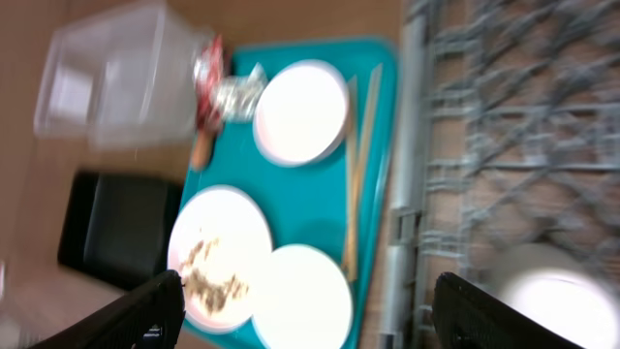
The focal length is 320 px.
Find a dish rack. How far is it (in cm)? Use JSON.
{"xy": [515, 175], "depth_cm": 29.0}
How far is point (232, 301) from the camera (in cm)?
41.0
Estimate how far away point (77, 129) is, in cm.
61.3
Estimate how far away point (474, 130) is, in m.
0.31
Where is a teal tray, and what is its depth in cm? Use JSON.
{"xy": [297, 193], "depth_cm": 40.4}
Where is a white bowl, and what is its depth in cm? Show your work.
Pixel: (302, 108)
Edge pixels: (301, 61), (301, 164)
Apparent size = 164 - 61 = 103 px
Real size: about 12.5 cm
Distance = focal length * real size / apparent size = 320 * 12.5 / 103 = 38.8 cm
